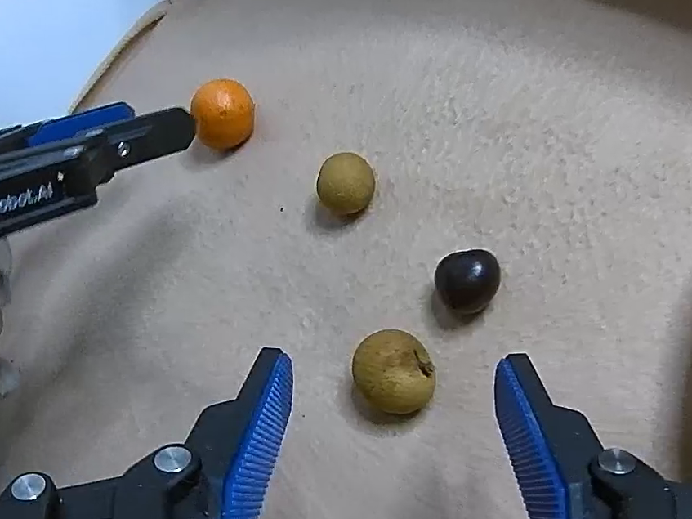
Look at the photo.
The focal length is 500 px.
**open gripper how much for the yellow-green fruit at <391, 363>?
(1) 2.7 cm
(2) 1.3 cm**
(1)

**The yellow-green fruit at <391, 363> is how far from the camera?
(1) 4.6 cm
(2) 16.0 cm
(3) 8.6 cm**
(2)

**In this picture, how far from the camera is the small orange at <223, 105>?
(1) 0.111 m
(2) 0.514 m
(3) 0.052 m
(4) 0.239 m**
(4)

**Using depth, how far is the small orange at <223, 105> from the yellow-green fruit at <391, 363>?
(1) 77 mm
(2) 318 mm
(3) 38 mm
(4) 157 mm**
(4)

